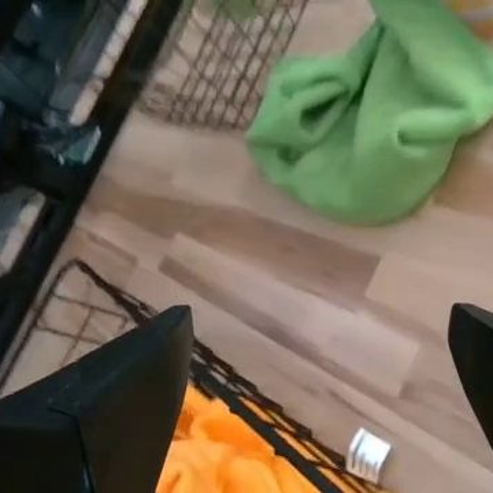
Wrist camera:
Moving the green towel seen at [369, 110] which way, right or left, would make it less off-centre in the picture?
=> Left.
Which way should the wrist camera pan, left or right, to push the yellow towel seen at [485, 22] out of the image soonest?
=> Left.
